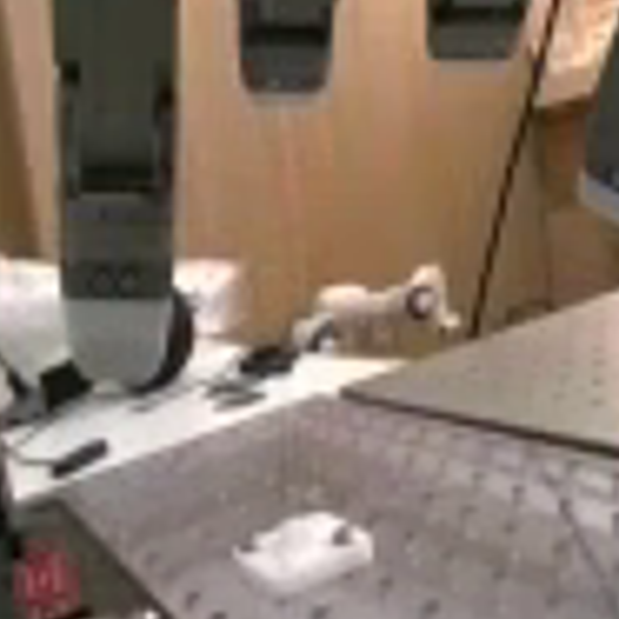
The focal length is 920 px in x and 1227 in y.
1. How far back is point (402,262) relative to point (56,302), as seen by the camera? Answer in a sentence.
How much farther point (402,262) is than point (56,302) from the camera: 1997 millimetres.
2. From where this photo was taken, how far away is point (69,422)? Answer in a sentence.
The distance from the camera to point (69,422) is 1046 millimetres.
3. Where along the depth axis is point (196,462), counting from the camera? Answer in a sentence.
The depth of point (196,462) is 477 millimetres.
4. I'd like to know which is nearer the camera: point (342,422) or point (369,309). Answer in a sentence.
Checking point (342,422) against point (369,309), the one with less depth is point (342,422).
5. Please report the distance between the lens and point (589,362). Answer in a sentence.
The distance between the lens and point (589,362) is 499 millimetres.
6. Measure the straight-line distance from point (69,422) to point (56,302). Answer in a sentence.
Point (56,302) lies at a distance from point (69,422) of about 158 millimetres.
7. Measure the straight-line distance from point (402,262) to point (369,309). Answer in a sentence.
The straight-line distance between point (402,262) and point (369,309) is 325 millimetres.
